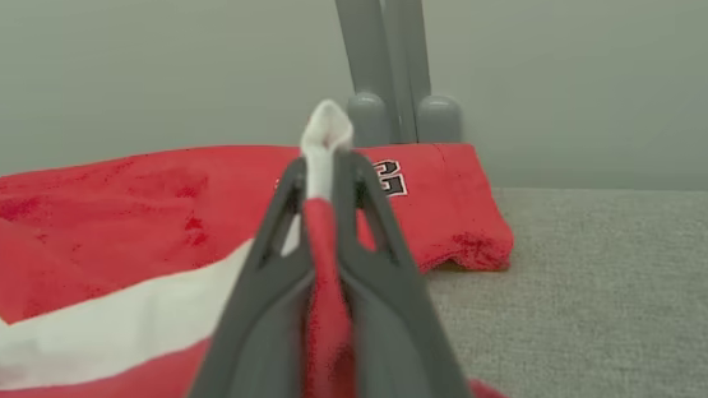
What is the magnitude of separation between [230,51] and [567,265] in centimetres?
40.9

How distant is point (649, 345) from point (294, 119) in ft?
1.438

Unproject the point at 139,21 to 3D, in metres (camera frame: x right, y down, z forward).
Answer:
(-0.210, -0.173, 0.586)

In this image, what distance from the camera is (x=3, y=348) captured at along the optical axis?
7.34 inches

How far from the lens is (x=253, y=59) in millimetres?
591

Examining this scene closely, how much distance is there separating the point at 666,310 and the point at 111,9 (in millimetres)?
534

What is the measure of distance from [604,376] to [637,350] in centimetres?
1.9

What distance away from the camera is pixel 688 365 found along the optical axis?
240mm

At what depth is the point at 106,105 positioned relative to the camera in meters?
0.669

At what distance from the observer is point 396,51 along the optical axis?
0.547 m

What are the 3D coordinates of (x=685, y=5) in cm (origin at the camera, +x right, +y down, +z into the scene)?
(24.5, -14.3, 46.9)

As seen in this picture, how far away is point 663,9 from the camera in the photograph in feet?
1.551

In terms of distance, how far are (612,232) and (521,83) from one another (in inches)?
10.62

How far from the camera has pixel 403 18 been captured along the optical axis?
1.718 feet

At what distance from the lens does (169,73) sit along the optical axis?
624 millimetres

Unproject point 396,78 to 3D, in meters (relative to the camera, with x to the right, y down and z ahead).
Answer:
(0.038, -0.109, 0.567)

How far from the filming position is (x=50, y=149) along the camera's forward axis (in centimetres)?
73.6
